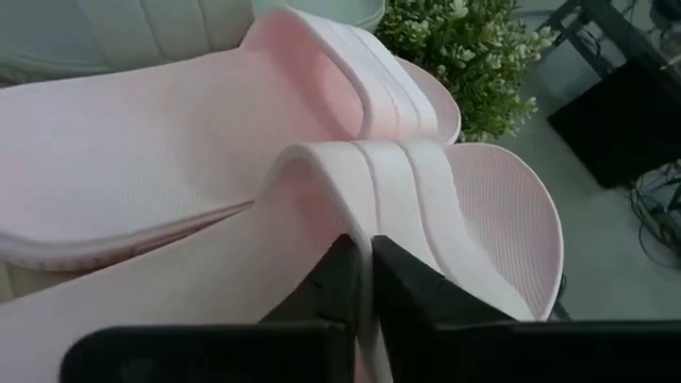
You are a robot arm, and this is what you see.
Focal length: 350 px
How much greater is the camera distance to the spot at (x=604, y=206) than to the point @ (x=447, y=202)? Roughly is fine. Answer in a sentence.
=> In this image, the spot at (x=604, y=206) is behind the point @ (x=447, y=202) by roughly 211 cm.
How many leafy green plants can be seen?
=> There is one leafy green plant.
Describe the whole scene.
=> Two pale pink slide sandals with wide, stitched straps fill much of the view, seen from close up. Behind them are a plant with small green leaves and whitish flowers, and something pale with a ribbed surface. Dark gripper parts show along the bottom, and black equipment and cables sit on a grey surface at the right.
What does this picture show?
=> It shows a close view of light pink slide sandals above a gripper's dark fingers, with a leafy plant in the background.
